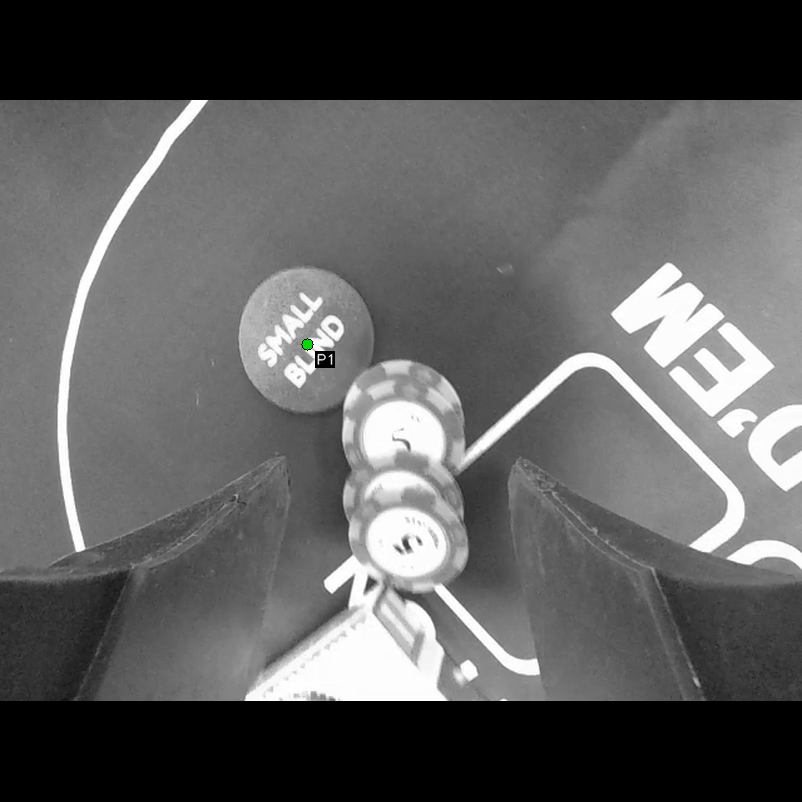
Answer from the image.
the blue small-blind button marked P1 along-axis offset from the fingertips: 4.2cm
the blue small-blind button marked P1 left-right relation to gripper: left
